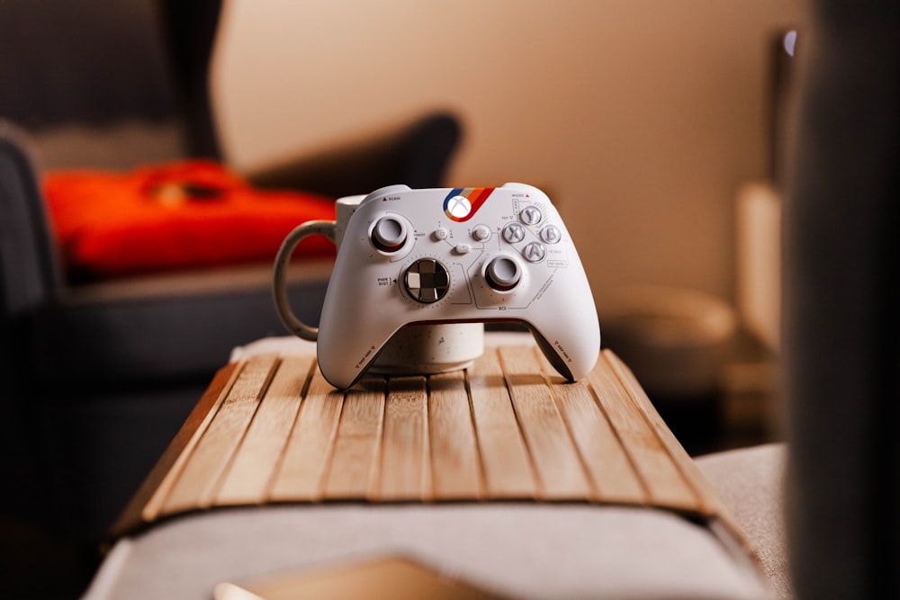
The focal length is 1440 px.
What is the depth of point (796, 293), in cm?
67.9
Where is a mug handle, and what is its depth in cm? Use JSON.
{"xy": [283, 274], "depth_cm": 96.8}
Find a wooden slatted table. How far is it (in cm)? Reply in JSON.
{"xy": [422, 440], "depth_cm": 80.2}
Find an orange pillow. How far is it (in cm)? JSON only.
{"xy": [173, 219], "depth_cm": 160.0}
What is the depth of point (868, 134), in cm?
64.1
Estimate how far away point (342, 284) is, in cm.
88.4
